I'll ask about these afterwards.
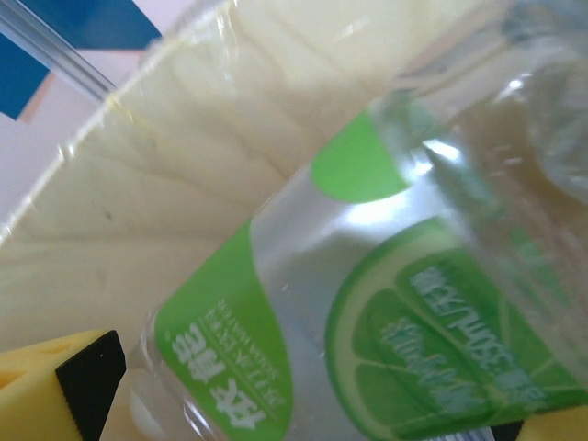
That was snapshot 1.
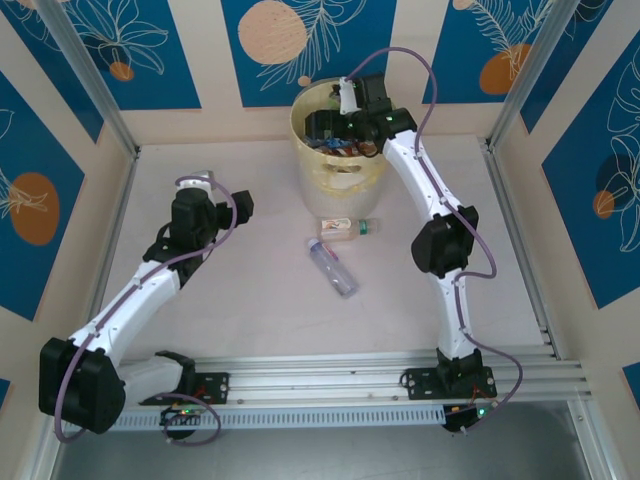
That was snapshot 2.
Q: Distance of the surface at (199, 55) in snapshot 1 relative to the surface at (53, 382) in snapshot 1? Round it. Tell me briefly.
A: It's about 11 centimetres.
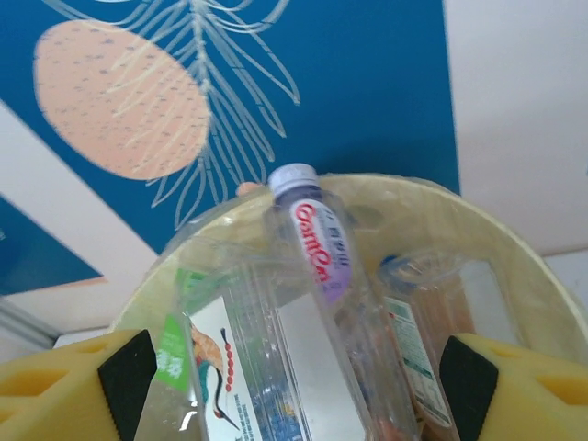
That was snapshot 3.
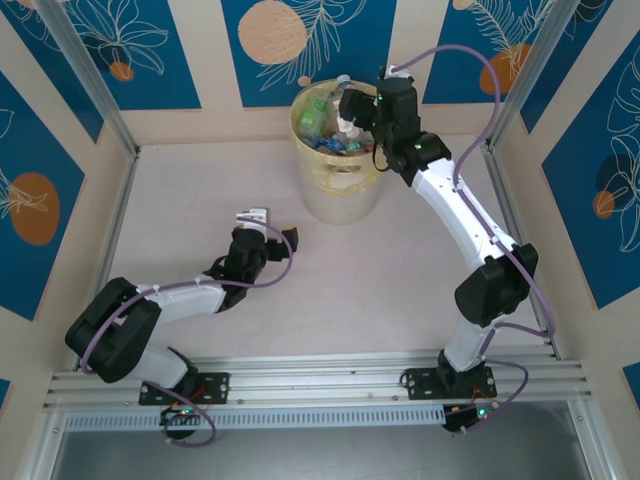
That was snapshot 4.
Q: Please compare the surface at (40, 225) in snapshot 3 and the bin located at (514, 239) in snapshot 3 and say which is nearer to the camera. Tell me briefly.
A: The bin located at (514, 239) in snapshot 3.
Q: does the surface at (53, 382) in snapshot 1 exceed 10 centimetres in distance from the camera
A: No.
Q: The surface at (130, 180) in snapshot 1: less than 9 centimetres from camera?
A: No.
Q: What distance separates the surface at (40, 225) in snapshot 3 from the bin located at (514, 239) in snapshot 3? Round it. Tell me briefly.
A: They're about 56 centimetres apart.
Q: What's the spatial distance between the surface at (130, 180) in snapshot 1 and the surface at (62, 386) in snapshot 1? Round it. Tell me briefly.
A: Around 6 centimetres, point to point.
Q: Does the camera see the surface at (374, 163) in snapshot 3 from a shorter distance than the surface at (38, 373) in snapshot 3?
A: No.
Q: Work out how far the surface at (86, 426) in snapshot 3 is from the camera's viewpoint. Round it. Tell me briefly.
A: 7 centimetres from the camera.
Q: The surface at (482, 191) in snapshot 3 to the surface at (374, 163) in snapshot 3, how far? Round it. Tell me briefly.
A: That's roughly 13 centimetres.
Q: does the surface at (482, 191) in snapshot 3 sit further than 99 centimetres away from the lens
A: No.
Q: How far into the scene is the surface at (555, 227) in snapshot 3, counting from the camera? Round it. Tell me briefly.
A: About 43 centimetres from the camera.
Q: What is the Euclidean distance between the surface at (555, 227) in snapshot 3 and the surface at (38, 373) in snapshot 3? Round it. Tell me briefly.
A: About 52 centimetres apart.
